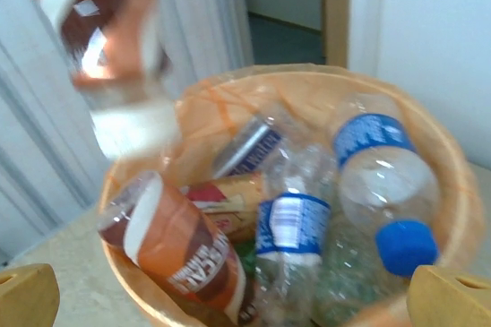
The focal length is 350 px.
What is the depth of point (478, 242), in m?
0.20
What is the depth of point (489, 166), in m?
0.60
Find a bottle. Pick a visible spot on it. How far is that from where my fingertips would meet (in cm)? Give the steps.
Where the fingertips would meet: at (232, 281), depth: about 9.4 cm
Bottle: at (388, 190), depth: about 21.4 cm
Forward = object depth - fingertip depth = 21.4 - 9.4 = 12.0 cm
Right of the fingertips: about 9.6 cm
Down from the fingertips: about -1.2 cm
Straight-line distance = sqrt(forward^2 + right^2 + down^2) = sqrt(12.0^2 + 9.6^2 + (-1.2)^2) = 15.4 cm
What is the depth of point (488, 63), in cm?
51.7
